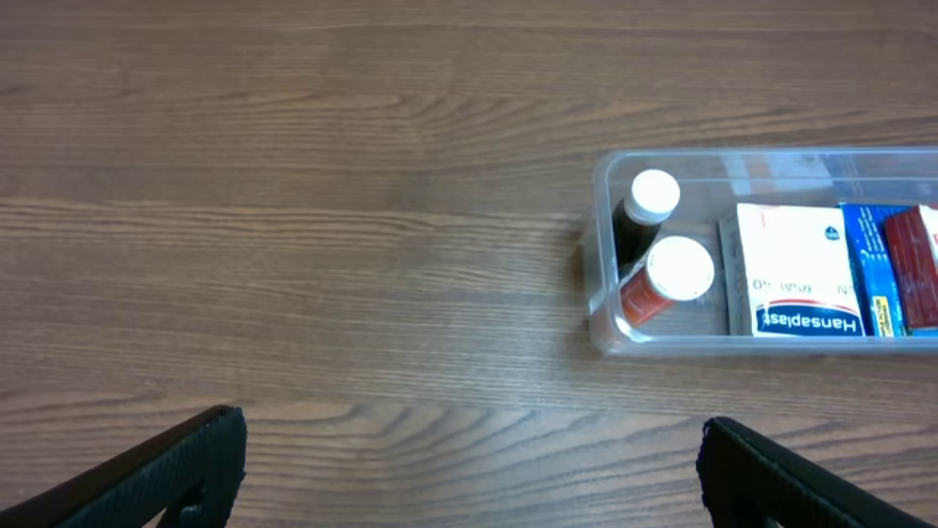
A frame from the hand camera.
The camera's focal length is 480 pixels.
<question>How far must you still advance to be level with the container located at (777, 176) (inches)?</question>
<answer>10.4</answer>
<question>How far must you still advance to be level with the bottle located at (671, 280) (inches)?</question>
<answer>5.8</answer>
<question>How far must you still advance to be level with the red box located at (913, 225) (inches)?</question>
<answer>9.7</answer>
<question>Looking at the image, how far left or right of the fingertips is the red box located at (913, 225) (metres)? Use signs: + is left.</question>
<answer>-0.317</answer>
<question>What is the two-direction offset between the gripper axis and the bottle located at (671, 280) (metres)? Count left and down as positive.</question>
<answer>-0.104, 0.043</answer>
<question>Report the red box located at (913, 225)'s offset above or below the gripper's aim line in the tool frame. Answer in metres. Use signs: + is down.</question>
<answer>0.050</answer>
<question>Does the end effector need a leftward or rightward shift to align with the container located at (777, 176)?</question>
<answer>right</answer>
